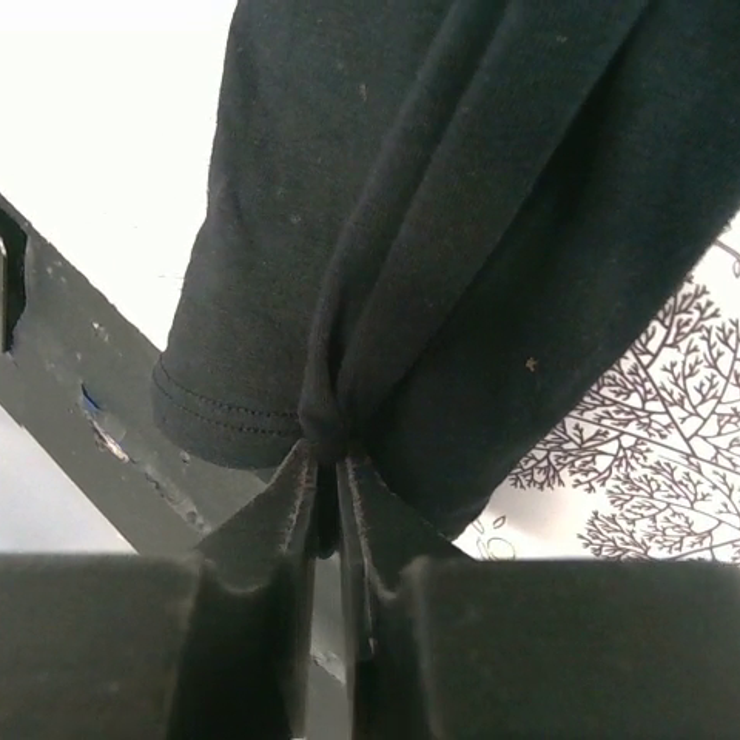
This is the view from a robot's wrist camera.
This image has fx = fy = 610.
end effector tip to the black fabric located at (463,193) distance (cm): 7.1
